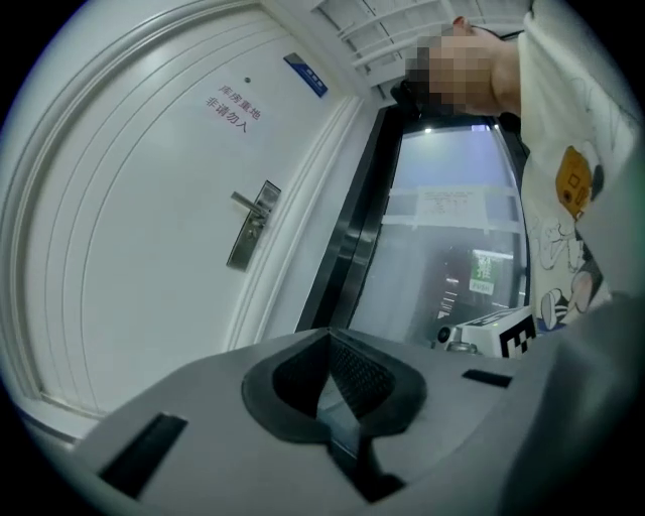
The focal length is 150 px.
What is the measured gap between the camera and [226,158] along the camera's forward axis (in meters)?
0.406

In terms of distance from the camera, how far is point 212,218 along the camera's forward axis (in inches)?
16.16

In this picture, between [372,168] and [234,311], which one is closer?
[234,311]

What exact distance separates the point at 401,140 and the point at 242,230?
4.196 feet

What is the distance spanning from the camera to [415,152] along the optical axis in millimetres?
817

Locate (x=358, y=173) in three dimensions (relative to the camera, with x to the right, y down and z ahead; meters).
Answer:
(0.209, -0.509, 0.858)

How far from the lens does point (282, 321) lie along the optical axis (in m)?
0.611

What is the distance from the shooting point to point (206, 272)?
1.354 ft

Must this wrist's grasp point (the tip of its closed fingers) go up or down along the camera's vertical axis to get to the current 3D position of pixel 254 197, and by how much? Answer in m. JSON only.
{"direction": "up", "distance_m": 0.268}

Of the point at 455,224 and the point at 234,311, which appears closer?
the point at 234,311

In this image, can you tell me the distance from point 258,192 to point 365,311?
0.669 metres

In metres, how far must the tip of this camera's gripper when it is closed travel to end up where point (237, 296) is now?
0.505

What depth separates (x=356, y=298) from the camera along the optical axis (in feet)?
2.292

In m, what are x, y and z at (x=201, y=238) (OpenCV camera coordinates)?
(-0.381, -0.056, 0.393)

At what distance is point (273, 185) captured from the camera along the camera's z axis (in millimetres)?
543

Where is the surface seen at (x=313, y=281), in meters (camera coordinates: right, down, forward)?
(-0.050, 0.122, 0.722)

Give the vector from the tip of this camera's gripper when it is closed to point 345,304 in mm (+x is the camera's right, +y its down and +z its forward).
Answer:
(94, 184, 607)

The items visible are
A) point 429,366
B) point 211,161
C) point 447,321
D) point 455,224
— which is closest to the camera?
point 429,366

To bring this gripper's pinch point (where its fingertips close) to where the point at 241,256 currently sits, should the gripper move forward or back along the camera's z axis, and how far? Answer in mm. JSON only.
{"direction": "forward", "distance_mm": 378}

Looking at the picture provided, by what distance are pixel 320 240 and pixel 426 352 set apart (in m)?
0.672

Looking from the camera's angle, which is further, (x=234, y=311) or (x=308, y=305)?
(x=308, y=305)

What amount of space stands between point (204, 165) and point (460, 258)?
3.232ft

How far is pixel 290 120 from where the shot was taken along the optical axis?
54.0 cm

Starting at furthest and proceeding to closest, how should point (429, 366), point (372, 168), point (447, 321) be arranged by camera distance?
point (372, 168)
point (447, 321)
point (429, 366)

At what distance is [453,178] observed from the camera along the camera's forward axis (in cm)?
60.8

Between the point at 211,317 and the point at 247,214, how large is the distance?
0.382 m

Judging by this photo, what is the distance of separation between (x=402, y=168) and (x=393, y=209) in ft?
1.095
